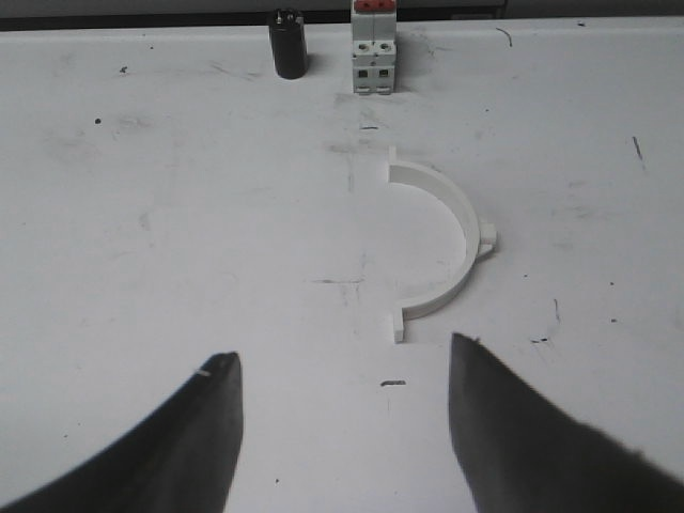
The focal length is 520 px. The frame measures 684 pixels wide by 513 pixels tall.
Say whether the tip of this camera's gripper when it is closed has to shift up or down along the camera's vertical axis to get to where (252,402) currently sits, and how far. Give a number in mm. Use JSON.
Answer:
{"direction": "down", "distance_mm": 66}

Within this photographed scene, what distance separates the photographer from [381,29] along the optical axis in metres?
0.419

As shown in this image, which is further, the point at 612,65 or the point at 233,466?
the point at 612,65

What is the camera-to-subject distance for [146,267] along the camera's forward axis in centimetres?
37.8

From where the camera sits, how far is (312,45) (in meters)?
0.495

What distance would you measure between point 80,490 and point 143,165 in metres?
0.394

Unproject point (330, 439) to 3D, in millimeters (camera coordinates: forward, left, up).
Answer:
(312, 5, -116)

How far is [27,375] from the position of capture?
1.120 ft

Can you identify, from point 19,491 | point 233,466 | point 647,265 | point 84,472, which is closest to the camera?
point 84,472

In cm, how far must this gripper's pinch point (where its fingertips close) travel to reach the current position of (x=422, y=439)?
21.5

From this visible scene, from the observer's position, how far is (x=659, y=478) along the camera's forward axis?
0.218 feet

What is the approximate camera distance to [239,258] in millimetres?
379

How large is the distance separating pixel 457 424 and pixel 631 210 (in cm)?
33.8

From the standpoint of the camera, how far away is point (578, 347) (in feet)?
1.094

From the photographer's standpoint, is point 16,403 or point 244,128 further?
point 244,128

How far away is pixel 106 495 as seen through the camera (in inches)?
2.58

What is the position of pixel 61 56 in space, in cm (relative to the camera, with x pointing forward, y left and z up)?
(50.3, 26.3, 17.8)

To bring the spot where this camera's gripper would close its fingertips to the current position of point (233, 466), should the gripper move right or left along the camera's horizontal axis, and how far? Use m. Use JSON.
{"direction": "left", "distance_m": 0.024}

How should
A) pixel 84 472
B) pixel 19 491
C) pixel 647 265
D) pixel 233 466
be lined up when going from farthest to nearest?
1. pixel 647 265
2. pixel 19 491
3. pixel 233 466
4. pixel 84 472

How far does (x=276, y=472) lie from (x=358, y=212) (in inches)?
7.39

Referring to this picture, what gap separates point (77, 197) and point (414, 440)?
0.309 meters

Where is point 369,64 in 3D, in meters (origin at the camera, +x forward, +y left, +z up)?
(0.430, -0.025, 0.146)

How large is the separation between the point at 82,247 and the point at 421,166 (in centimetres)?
25.6

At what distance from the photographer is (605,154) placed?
1.350ft

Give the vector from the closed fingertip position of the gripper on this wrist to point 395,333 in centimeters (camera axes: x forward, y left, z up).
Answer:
(21.9, -3.4, -2.5)

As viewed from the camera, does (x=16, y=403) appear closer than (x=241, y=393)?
No

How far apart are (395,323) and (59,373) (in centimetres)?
21.8
